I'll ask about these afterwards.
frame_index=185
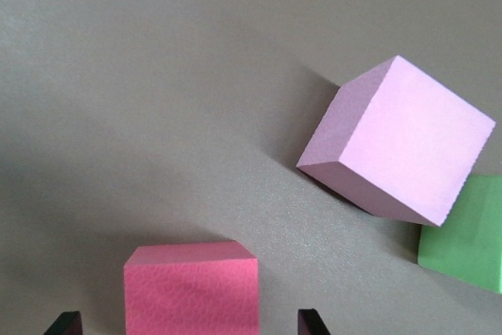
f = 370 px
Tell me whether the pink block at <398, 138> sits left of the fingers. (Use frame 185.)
No

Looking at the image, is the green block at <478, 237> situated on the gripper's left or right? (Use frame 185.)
Right

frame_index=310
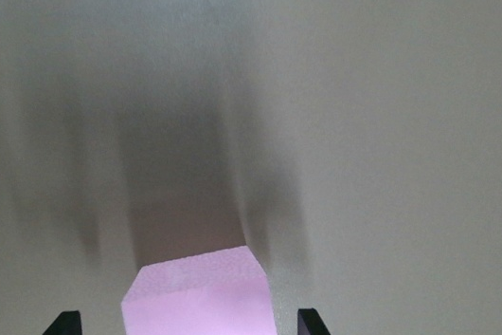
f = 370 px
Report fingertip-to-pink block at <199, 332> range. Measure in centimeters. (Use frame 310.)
1.9 cm

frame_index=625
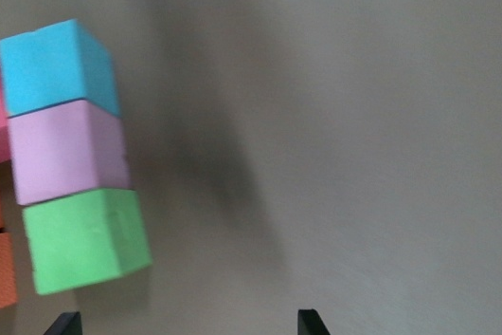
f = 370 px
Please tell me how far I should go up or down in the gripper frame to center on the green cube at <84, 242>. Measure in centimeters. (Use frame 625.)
Up: 1.2 cm

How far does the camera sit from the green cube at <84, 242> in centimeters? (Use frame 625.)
23.6 cm

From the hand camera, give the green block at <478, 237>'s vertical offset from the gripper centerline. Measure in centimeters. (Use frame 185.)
Up: 2.7 cm

